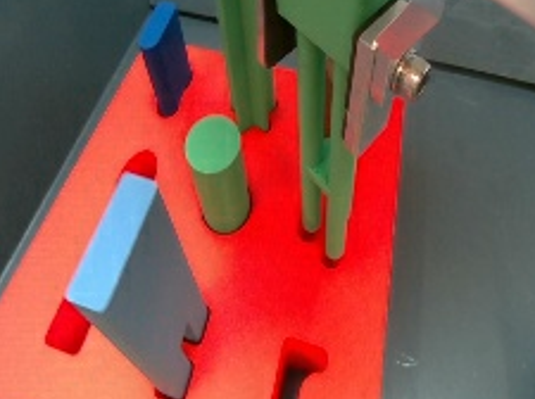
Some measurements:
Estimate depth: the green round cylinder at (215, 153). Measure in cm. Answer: 21.3 cm
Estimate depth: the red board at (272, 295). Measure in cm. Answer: 22.6 cm
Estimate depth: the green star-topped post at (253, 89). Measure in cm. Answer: 26.3 cm
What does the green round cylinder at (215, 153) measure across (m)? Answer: 0.029 m
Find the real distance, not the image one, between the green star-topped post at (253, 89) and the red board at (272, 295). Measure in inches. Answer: 4.2 in
